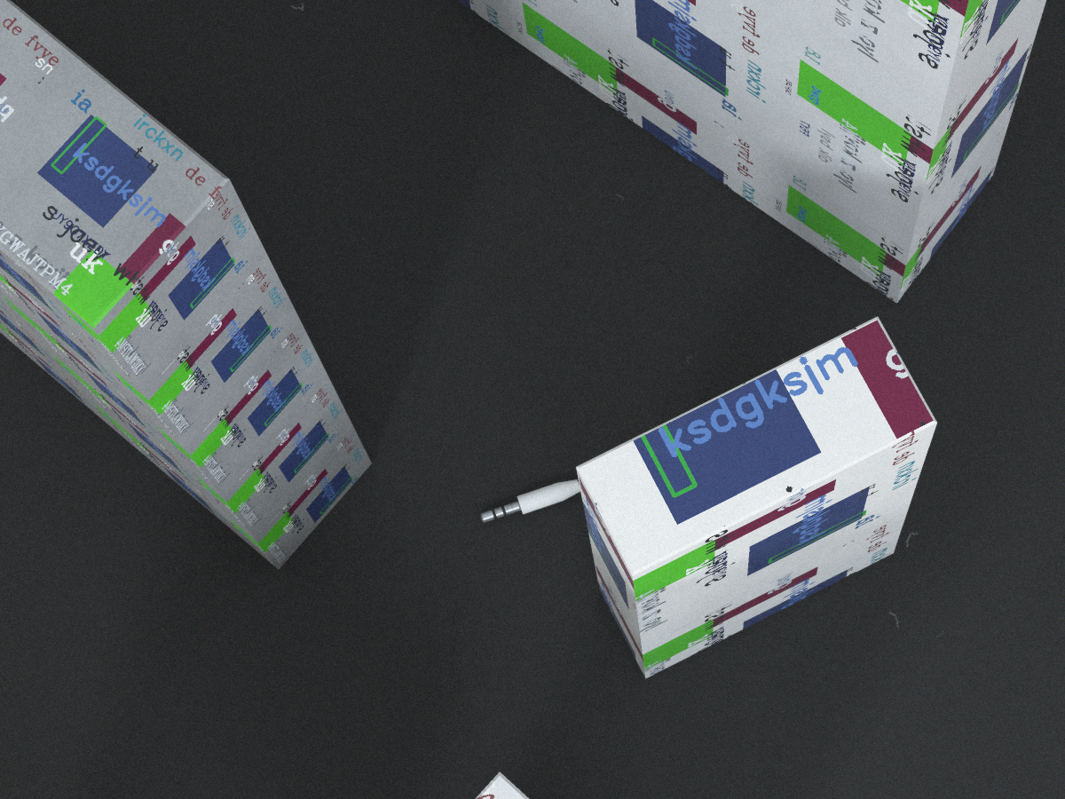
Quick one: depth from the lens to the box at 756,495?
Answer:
29.8 inches.
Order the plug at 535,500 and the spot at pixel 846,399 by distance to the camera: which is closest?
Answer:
The spot at pixel 846,399.
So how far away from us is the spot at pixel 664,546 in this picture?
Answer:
29.7 inches.
